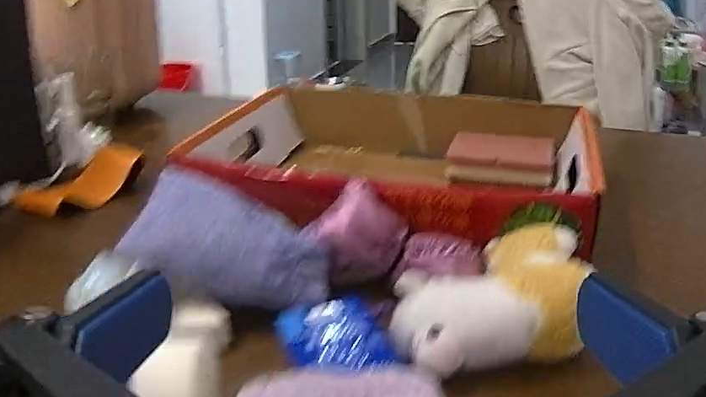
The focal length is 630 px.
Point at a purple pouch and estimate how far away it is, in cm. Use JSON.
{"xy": [362, 233], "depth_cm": 40.1}
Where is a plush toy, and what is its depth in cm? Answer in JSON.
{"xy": [516, 313], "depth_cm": 32.1}
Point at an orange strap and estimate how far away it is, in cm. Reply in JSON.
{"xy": [114, 168], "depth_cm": 57.9}
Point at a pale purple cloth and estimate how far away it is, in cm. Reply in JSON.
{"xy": [216, 244], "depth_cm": 36.8}
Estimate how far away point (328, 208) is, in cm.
43.9
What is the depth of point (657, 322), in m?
0.10
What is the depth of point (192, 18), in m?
3.12
